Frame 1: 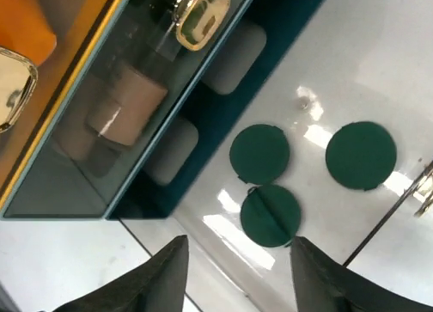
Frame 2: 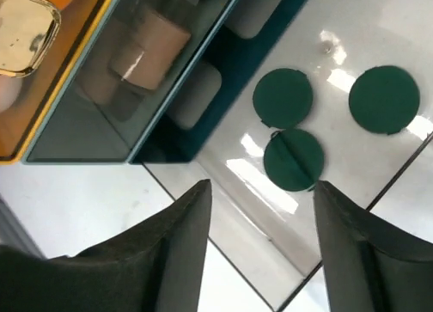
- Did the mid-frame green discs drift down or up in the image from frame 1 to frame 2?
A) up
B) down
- A
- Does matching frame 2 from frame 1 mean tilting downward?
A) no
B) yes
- B
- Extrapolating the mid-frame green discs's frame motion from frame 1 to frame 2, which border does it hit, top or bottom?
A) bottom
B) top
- B
